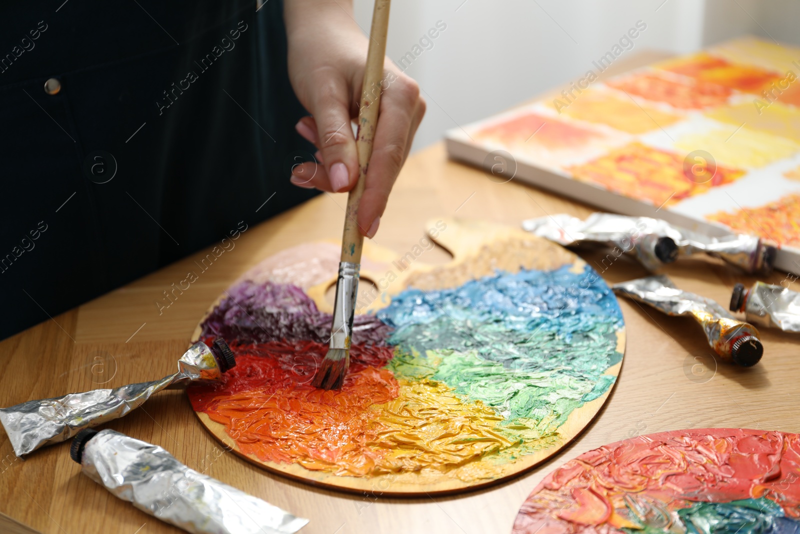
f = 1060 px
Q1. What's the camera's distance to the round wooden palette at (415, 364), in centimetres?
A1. I'd say 65.9 centimeters.

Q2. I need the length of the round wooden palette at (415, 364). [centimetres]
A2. I'd put the round wooden palette at (415, 364) at 27.0 centimeters.

